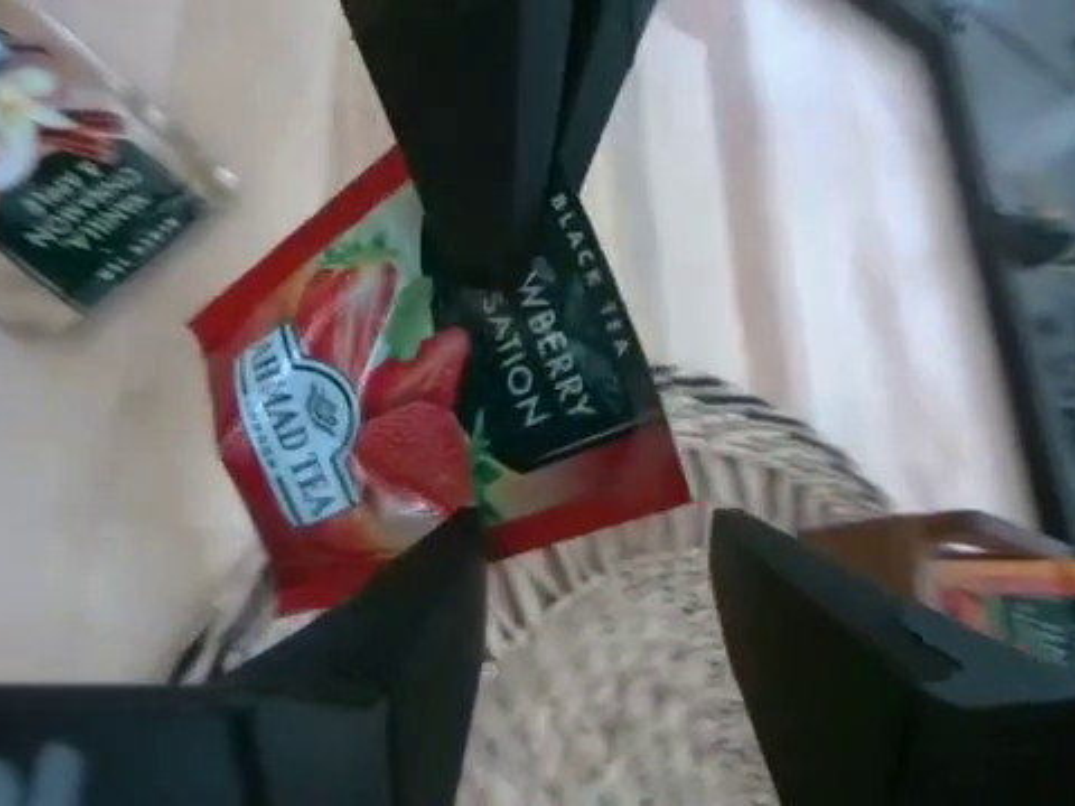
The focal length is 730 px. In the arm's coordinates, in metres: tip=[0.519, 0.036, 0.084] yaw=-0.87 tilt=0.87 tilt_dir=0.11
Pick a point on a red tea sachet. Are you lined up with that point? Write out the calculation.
Red tea sachet: pixel (422, 395)
Going straight down, the gripper lands at: (599, 531)
Offset right in the picture ~ -0.028 m
Offset up in the picture ~ 0.017 m
Picture right, in the arm's axes = (cos(yaw), sin(yaw)) = (cos(-0.87), sin(-0.87)) = (0.645, -0.764)
Picture up, in the arm's axes = (-sin(yaw), cos(yaw)) = (0.764, 0.645)
Move = offset right * picture right + offset up * picture up = -0.028 * (0.645, -0.764) + 0.017 * (0.764, 0.645) = (-0.005, 0.032) m
Target = tip + move = (0.519, 0.036) + (-0.005, 0.032) = (0.514, 0.068) m
Distance to move = sqrt((-0.005)**2 + 0.032**2) = 0.032 m
Lined up (within 0.02 m)? 0.032 >= 0.02, so no
